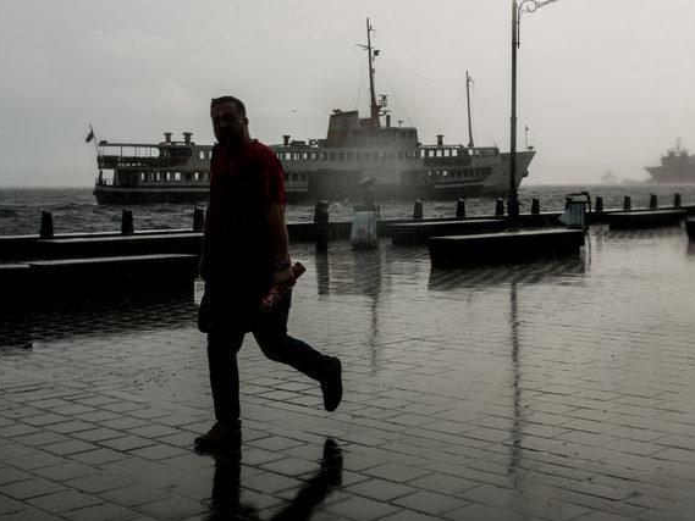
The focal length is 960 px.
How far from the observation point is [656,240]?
2269 cm

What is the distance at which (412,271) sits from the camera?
14.7 m

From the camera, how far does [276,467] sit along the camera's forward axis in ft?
13.9

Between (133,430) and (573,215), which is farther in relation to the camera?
(573,215)

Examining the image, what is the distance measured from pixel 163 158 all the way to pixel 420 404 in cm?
7283

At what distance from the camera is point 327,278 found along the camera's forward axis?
1380cm

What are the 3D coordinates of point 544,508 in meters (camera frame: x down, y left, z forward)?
(0.94, -0.74, 3.62)

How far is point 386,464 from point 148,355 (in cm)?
352

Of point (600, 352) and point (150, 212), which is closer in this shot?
point (600, 352)

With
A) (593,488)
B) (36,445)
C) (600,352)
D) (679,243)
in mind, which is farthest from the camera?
(679,243)

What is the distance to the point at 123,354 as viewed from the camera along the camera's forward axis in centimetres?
741

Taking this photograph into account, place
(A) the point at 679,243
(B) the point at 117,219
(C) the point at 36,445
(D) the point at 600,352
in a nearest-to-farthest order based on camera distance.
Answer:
(C) the point at 36,445, (D) the point at 600,352, (A) the point at 679,243, (B) the point at 117,219

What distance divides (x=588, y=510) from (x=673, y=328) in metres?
5.24

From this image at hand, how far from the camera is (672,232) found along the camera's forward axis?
2690 cm

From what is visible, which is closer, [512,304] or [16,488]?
[16,488]

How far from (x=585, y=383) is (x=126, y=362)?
10.7 ft

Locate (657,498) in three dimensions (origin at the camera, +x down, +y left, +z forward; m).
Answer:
(0.93, -1.21, 3.72)

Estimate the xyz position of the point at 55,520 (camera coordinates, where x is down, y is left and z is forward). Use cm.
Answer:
(96, 107, 352)

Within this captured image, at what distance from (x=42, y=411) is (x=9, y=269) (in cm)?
575

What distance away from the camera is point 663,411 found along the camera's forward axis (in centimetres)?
525

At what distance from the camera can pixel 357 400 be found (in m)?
5.64

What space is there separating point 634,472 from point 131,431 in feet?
8.15

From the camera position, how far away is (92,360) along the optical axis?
7139mm
